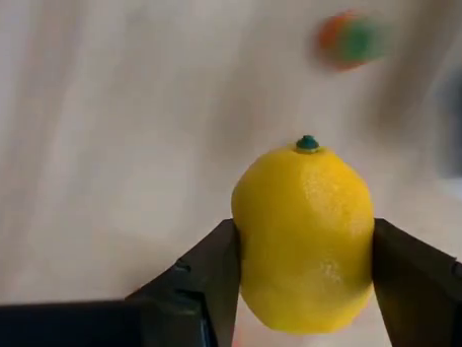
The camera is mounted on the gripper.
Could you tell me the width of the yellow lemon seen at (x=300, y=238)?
I'd put it at 3.8 cm.
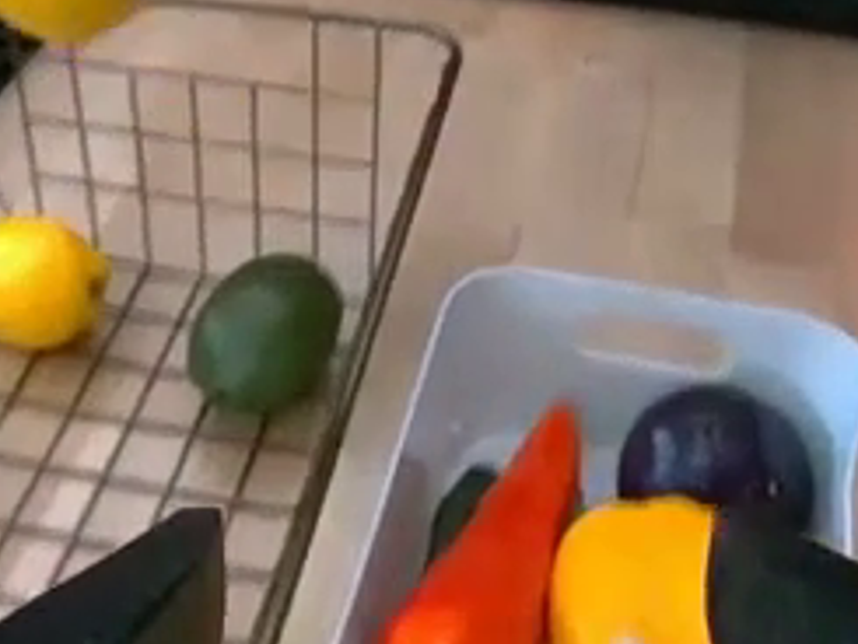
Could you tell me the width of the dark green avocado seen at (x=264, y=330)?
I'd put it at 6.5 cm.
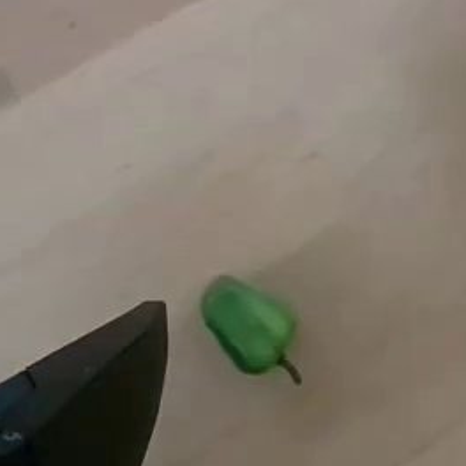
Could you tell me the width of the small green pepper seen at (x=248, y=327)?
I'd put it at 3.6 cm.
